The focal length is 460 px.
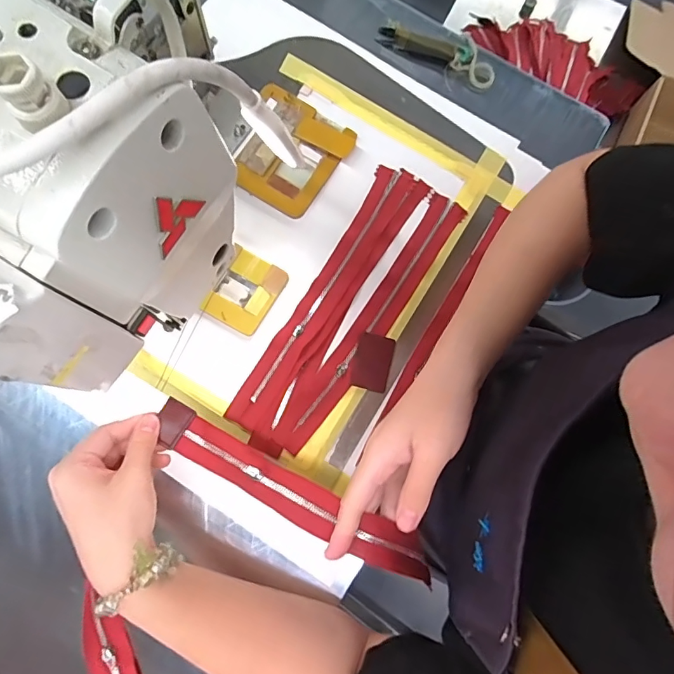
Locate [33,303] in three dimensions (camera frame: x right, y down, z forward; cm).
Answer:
(-12.3, -1.4, 18.8)

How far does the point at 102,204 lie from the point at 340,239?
0.937ft

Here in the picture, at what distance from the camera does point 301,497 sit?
0.34 metres

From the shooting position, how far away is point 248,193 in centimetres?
45.9

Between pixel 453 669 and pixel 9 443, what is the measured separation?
15.51 inches

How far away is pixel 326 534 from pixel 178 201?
23.9 cm

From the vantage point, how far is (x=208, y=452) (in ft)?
1.19

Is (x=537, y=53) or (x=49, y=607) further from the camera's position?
(x=537, y=53)

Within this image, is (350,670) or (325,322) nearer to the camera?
(350,670)

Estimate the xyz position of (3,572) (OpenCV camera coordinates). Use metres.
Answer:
(-0.275, 0.194, 0.383)

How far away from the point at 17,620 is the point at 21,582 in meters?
0.03

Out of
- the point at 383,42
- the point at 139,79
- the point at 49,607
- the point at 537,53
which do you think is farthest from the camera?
the point at 537,53

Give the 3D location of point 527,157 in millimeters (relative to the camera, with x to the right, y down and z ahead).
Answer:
(200, -189, 488)

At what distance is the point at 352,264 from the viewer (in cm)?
45.0

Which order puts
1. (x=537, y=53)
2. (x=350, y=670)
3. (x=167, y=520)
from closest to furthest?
(x=350, y=670)
(x=167, y=520)
(x=537, y=53)

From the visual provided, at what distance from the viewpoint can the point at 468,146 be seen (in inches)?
19.14

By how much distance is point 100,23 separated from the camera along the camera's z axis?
0.19 metres

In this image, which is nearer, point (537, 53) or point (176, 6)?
point (176, 6)

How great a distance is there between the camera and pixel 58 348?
22.1 centimetres

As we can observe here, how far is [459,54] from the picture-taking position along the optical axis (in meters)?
0.50

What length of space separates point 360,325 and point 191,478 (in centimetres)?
20.4

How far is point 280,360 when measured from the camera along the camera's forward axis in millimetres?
427

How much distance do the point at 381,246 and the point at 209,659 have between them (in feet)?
1.18
